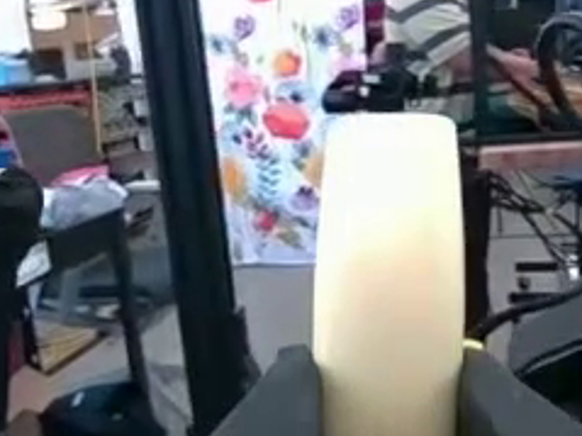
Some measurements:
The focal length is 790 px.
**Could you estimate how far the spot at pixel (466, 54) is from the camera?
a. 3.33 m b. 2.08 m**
b. 2.08 m

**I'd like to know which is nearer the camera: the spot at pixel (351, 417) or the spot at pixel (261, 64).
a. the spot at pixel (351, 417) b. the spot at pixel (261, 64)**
a. the spot at pixel (351, 417)

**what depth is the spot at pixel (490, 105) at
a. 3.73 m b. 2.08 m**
b. 2.08 m

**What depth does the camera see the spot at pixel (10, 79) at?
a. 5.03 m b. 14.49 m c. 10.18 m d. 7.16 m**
a. 5.03 m

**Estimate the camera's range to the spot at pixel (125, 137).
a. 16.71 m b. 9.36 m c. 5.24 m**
c. 5.24 m

